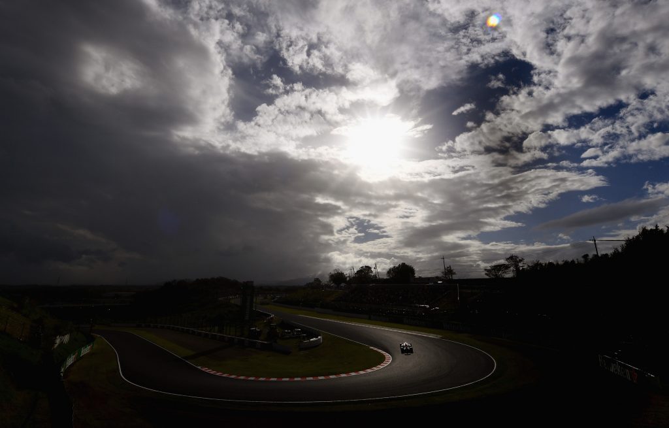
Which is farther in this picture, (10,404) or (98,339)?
(98,339)

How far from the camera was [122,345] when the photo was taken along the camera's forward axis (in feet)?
154

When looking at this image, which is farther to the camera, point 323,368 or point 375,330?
point 375,330

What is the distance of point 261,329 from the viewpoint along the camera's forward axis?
64500 mm

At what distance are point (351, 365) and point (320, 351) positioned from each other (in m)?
9.78

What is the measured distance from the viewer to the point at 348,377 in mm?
25797

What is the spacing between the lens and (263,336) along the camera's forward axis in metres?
54.6

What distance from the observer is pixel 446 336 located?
4512cm

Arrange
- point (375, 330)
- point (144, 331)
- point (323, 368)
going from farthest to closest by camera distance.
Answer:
point (144, 331) → point (375, 330) → point (323, 368)

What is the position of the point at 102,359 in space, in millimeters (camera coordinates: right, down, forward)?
(-27304, 17099, 36031)

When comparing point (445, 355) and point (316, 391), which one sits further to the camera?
point (445, 355)

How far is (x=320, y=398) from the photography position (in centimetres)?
2003

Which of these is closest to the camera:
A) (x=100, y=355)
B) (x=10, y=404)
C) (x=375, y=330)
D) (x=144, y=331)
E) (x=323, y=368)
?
(x=10, y=404)

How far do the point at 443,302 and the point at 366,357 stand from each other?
167 feet

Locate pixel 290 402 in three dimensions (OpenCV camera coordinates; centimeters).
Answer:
(-276, 1182, 1914)

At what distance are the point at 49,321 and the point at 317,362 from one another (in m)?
37.6

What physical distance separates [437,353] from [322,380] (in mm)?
15550

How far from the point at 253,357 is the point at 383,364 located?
50.9ft

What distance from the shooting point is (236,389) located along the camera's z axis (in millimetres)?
22453

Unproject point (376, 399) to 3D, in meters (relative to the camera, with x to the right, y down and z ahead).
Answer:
(2.69, 11.84, 19.50)

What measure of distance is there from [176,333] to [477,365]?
185ft

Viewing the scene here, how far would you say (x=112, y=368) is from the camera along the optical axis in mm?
31031

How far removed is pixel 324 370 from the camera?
28.4m
